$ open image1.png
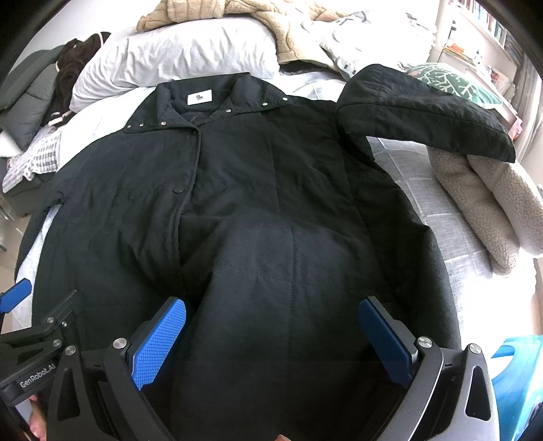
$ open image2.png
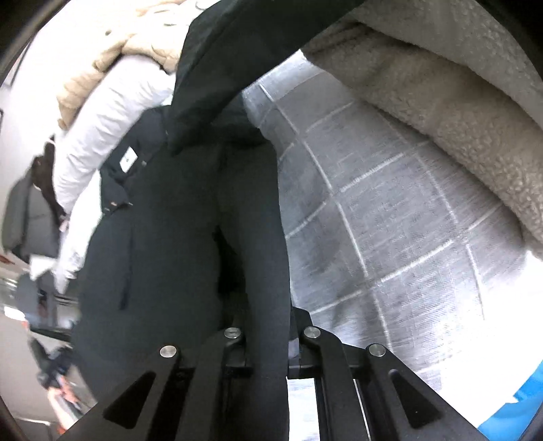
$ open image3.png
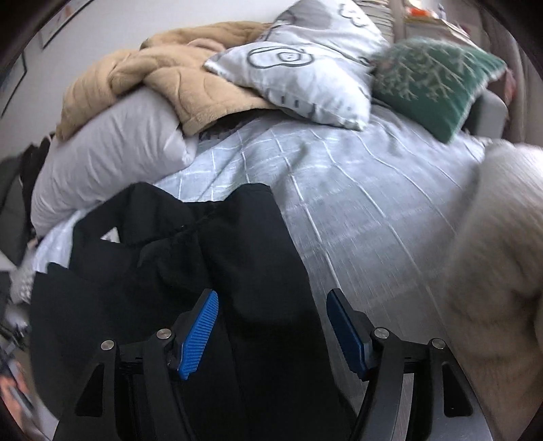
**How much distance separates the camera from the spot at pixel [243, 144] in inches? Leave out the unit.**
16.0

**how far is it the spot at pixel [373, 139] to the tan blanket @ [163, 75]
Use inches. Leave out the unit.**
16.8

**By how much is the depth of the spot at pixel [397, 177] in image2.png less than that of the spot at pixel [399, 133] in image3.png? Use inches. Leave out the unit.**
7.5

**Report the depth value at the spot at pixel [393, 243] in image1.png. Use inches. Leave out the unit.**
7.5

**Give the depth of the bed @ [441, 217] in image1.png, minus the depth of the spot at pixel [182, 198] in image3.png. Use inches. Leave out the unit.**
-4.4

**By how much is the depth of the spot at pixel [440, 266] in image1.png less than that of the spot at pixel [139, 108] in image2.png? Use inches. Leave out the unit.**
8.5

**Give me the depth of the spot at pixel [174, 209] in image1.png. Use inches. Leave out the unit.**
8.2

